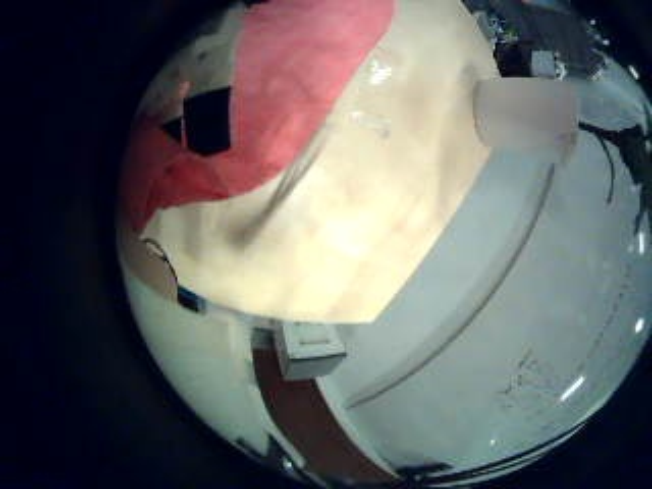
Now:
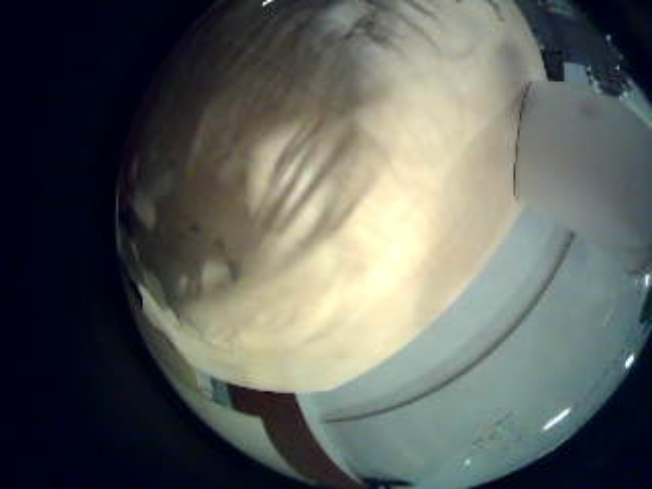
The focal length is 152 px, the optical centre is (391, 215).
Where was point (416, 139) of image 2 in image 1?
[435, 107]
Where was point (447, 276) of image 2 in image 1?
[450, 173]
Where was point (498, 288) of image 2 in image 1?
[491, 235]
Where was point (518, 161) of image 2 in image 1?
[476, 119]
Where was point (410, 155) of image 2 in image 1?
[433, 111]
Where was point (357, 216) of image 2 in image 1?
[421, 125]
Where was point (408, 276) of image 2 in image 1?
[434, 160]
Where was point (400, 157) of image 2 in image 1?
[431, 111]
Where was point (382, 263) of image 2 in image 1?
[426, 147]
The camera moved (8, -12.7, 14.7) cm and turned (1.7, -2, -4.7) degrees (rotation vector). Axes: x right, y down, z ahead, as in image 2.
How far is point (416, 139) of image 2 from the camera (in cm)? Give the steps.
Match in image 1: (435, 107)
Lens distortion: too large to triangulate
Estimated depth ~ 6.4 cm
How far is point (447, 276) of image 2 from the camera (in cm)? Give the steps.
Match in image 1: (450, 173)
Lens distortion: small
Without the rotation = (450, 173) rotated by (-1.7, 2, 4.7) degrees = (459, 182)
Shift in y = 182 - 276 = -94 px
Pixels from centre = 182 - 215 = -33 px
Depth = (focal length * move down - pixels from centre * move ahead) / shift = (152 * (-12.7) - (-33) * 14.7) / (-94) = (-1930.4 - (-485.1)) / (-94) = -1445.3 / (-94) = 15.4 cm
